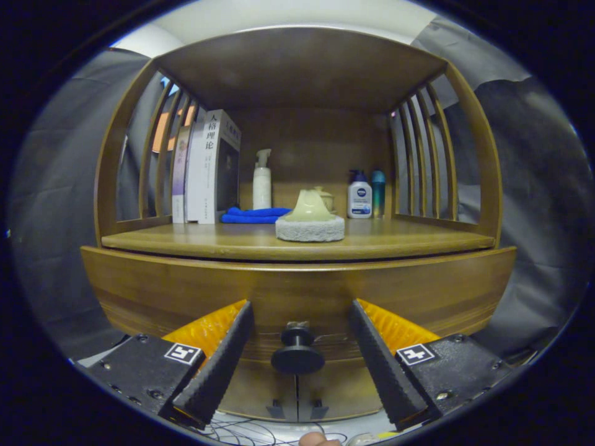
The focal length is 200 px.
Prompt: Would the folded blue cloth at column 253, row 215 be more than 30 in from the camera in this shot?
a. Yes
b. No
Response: b

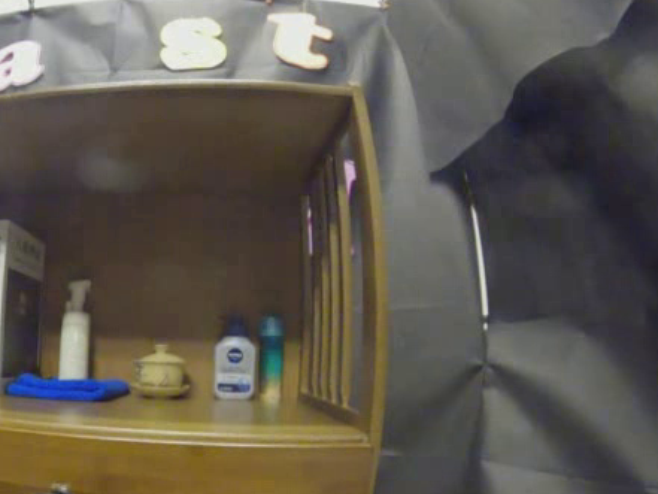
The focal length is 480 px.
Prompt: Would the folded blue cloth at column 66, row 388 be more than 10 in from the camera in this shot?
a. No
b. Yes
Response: b

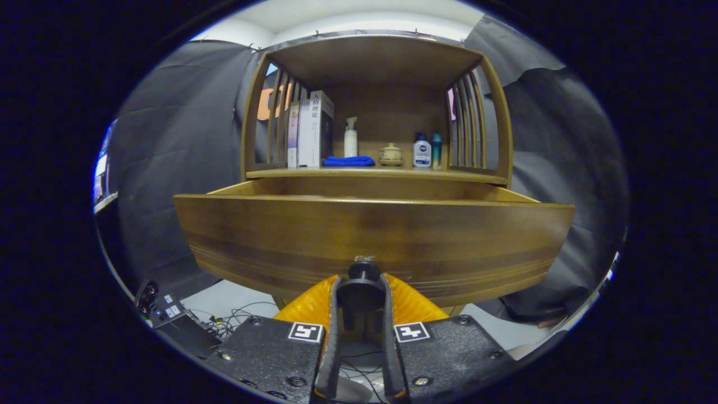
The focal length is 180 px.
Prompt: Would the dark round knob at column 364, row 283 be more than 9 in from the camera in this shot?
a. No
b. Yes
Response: a

